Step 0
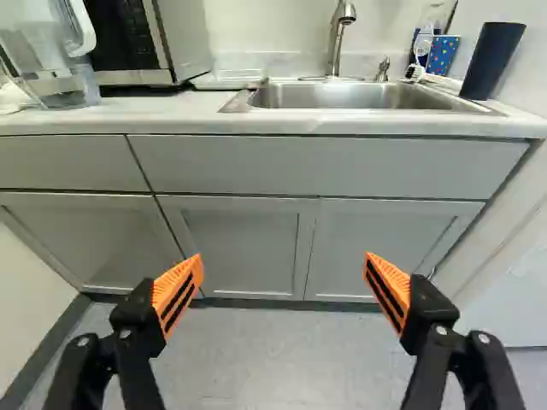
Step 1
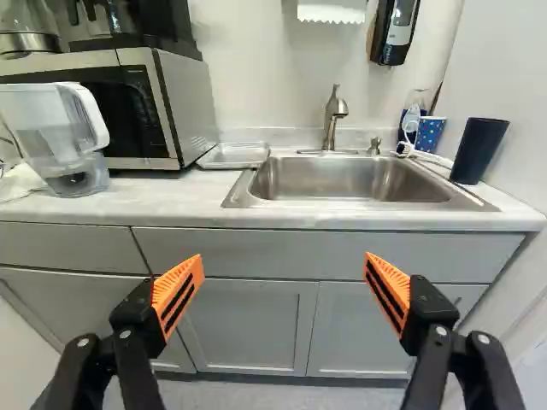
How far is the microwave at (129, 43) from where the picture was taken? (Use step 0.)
20 inches
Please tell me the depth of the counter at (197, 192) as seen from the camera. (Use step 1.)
21 inches
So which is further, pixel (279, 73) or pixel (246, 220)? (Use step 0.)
pixel (279, 73)
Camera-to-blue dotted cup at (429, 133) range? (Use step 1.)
30 inches
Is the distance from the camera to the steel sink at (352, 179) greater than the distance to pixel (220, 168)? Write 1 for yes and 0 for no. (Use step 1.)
1
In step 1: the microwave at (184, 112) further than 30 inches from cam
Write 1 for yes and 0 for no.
0
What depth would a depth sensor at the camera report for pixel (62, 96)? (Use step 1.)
16 inches
